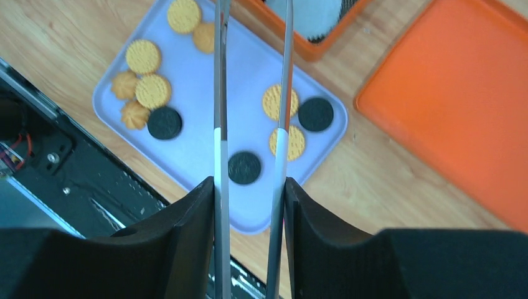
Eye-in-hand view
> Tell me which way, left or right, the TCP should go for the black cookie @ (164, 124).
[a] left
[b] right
a
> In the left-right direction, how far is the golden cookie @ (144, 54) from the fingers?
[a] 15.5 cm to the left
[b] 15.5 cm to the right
a
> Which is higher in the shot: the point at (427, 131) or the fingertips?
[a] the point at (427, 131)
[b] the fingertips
a
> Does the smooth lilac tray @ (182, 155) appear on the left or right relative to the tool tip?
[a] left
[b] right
a
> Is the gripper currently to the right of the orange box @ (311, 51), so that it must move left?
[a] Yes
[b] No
b
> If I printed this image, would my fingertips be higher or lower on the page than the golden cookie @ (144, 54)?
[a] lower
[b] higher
a
